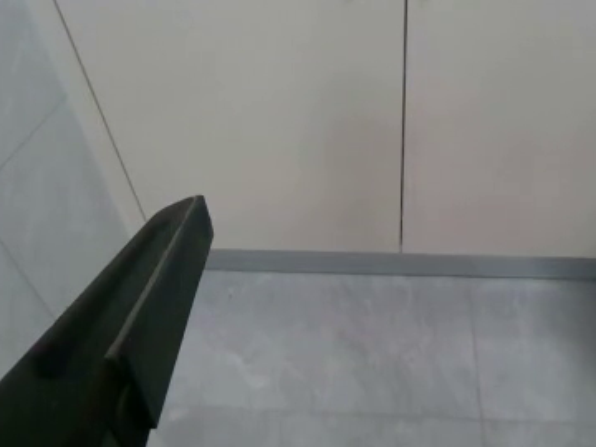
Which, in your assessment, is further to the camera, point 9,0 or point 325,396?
point 325,396

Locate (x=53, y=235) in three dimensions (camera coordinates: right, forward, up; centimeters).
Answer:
(-30.9, 73.3, -1.7)

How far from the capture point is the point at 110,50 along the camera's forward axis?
694 millimetres

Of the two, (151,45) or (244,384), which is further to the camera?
(244,384)

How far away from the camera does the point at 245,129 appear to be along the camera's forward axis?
29.14 inches

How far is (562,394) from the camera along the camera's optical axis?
0.762 meters

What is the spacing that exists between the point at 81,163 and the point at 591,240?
75.4 cm

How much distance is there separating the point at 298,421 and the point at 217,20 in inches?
22.03

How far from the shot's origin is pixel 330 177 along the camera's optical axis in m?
0.776

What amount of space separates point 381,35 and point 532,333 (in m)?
0.548

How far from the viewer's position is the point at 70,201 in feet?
2.506

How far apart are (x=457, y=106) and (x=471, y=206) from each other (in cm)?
17.1

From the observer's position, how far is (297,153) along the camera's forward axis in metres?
0.755

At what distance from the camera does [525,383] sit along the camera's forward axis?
2.577ft

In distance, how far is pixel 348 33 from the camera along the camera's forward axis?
62.1cm

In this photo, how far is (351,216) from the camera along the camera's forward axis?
2.697 feet

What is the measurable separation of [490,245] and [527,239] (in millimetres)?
57

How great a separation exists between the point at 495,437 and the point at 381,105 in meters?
0.495

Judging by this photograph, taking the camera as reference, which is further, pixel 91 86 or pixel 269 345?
pixel 269 345

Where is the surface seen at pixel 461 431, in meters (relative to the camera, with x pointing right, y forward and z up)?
(0.237, 0.749, -0.303)

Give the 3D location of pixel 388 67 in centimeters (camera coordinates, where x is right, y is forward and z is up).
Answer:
(10.9, 64.1, 18.8)
